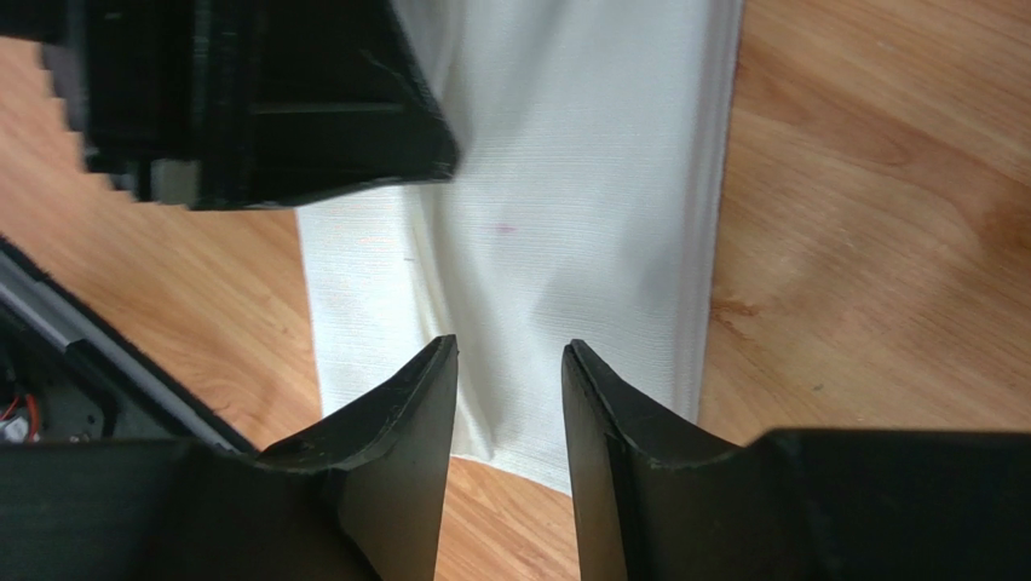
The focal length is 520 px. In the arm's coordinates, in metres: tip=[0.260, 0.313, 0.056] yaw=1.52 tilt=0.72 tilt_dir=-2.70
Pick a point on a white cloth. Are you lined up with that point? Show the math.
White cloth: at (542, 253)
Spot straight below the gripper: (557, 304)
Error right in the image ≈ -0.006 m
Error up in the image ≈ 0.019 m
Image right, in the arm's axes = (cos(yaw), sin(yaw)) = (cos(1.52), sin(1.52)) = (0.051, 0.999)
Image up, in the arm's axes = (-sin(yaw), cos(yaw)) = (-0.999, 0.051)
Move = error right × image right + error up × image up = -0.006 × (0.051, 0.999) + 0.019 × (-0.999, 0.051) = (-0.019, -0.005) m
Target = tip + move = (0.260, 0.313) + (-0.019, -0.005) = (0.241, 0.308) m
Length of the move = √((-0.019)² + (-0.005)²) = 0.01965 m
Lined up (within 0.02 m)? 0.01965 < 0.02, so yes
